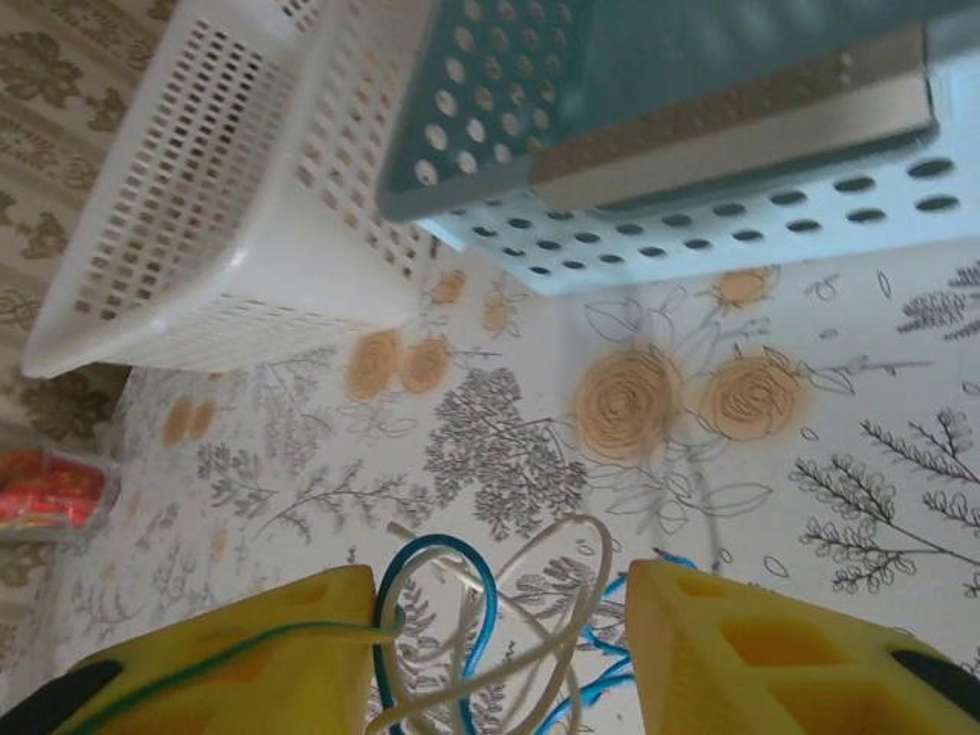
Which side edge of the frame is the white basket @ (x=233, y=245) farthest from: right or left? right
Which of the image's two halves, left or right, should you print if you want the part of the white basket @ (x=233, y=245) in the print? left
